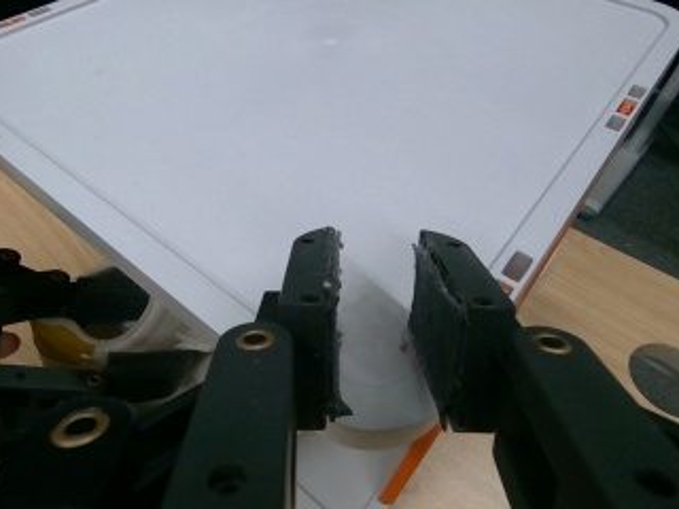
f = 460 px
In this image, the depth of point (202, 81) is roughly 18 centimetres.
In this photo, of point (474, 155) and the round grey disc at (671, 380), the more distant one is the round grey disc at (671, 380).
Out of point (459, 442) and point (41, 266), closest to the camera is point (459, 442).
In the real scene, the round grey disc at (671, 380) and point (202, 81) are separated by 32 centimetres, point to point.
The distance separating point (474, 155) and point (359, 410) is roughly 10 centimetres.
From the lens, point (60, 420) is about 6 centimetres away.
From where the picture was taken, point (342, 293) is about 10 centimetres away.
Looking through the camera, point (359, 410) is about 8 centimetres away.
